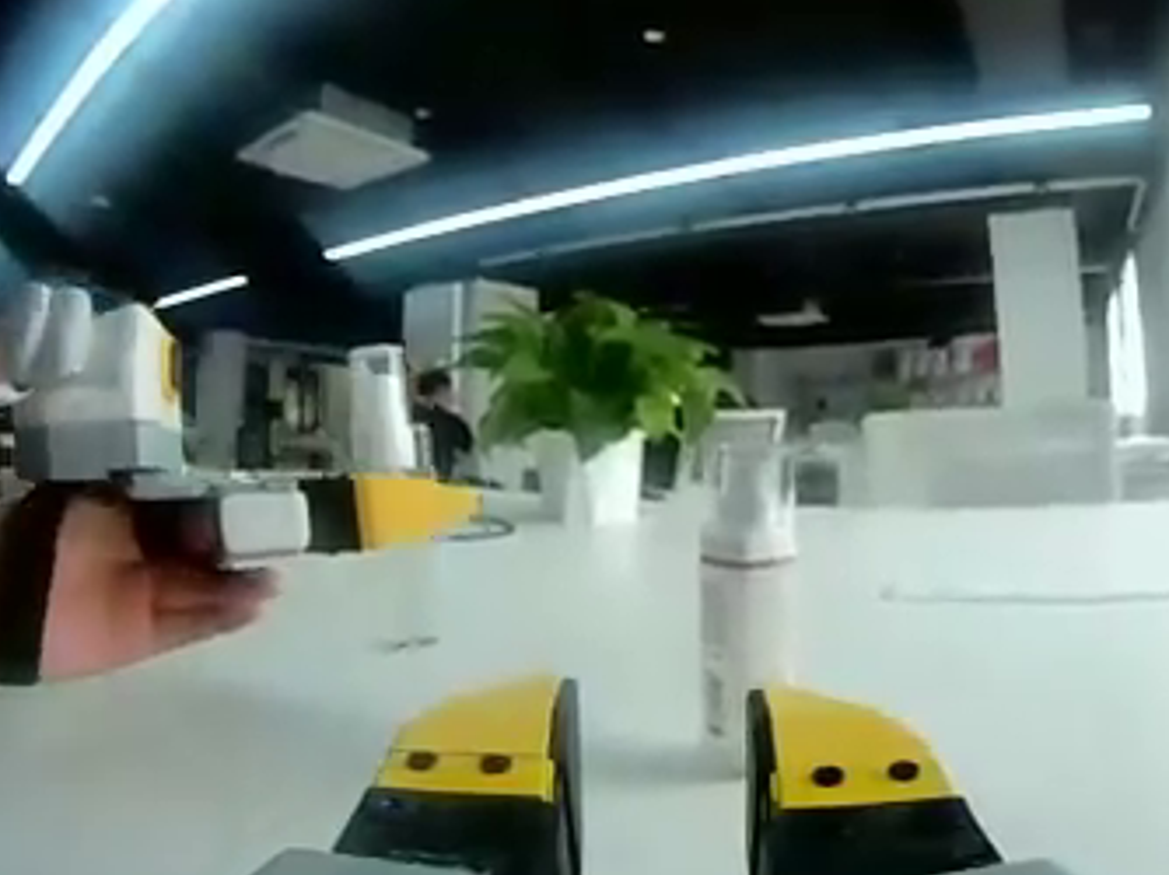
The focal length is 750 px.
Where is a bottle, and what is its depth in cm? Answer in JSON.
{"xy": [747, 547], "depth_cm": 24.8}
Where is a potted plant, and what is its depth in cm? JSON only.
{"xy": [600, 379], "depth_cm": 93.7}
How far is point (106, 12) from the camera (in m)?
2.35
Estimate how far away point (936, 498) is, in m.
1.23
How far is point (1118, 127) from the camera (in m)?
3.77
